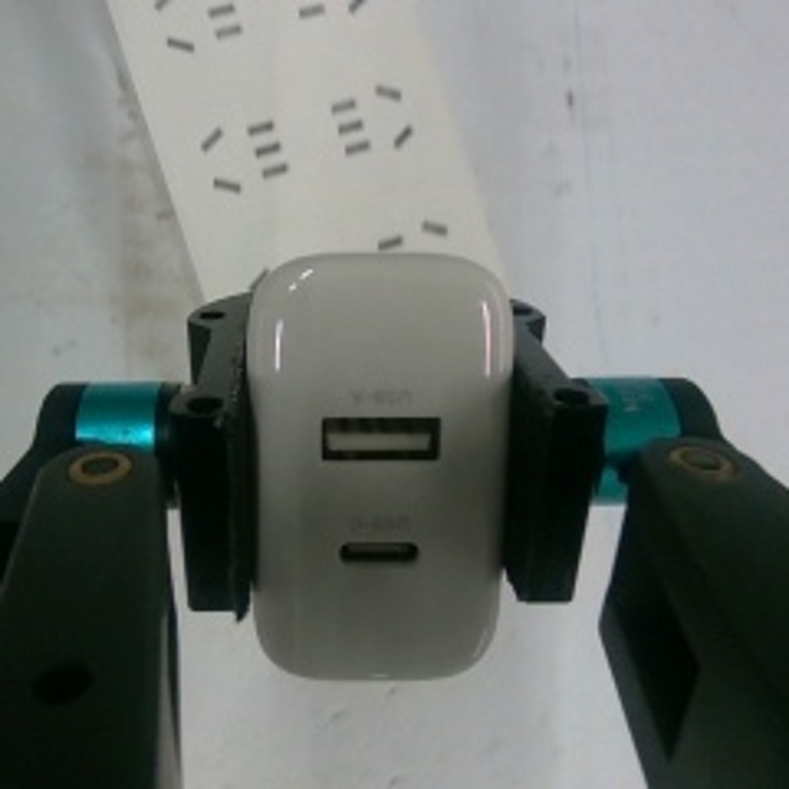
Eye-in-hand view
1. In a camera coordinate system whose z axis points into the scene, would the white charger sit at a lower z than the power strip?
Yes.
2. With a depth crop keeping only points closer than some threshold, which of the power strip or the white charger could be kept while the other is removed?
The white charger.
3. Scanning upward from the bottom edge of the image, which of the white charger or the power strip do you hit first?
The white charger.
